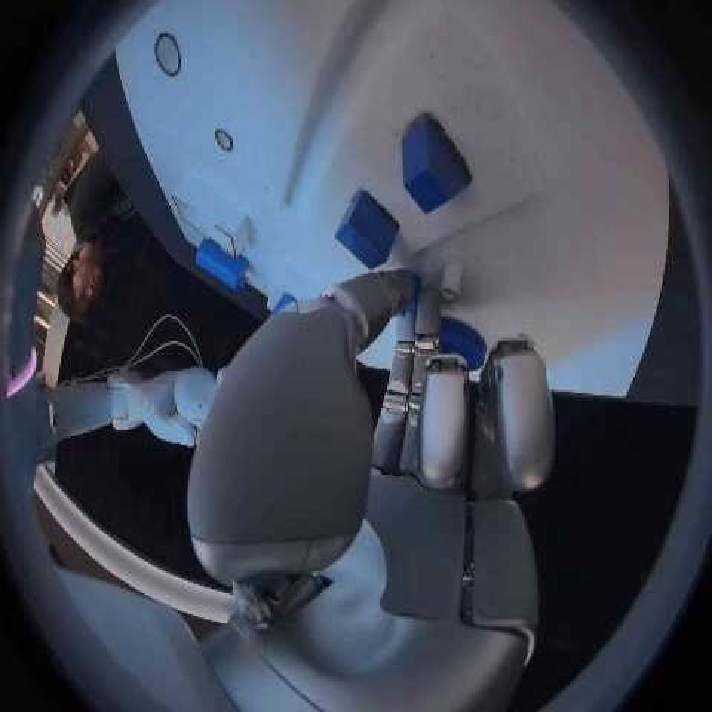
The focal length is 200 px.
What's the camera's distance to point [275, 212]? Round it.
4 inches
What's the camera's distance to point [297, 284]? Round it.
8 inches
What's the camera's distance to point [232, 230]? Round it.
5 inches
